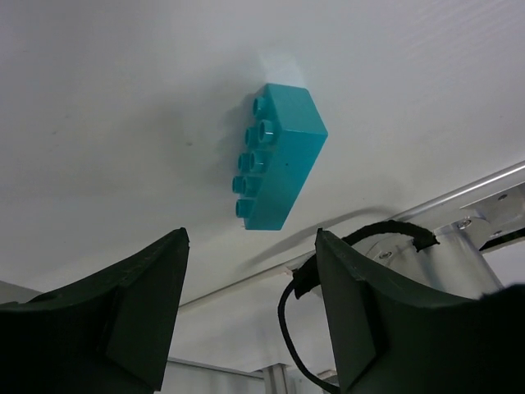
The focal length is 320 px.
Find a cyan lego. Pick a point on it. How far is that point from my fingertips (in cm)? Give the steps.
Where the fingertips would meet: at (251, 237), depth ≈ 14.9 cm
Cyan lego: at (285, 139), depth ≈ 11.9 cm
Forward = object depth − fingertip depth = 11.9 − 14.9 = -3.0 cm
Right of the fingertips ≈ 1.4 cm
Down from the fingertips ≈ -4.0 cm
Straight-line distance = √(forward² + right² + down²) = √((-3.0)² + 1.4² + (-4.0)²) = 5.2 cm
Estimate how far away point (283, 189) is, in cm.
14.0
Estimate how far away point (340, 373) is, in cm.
10.5
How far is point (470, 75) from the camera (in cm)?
14.7
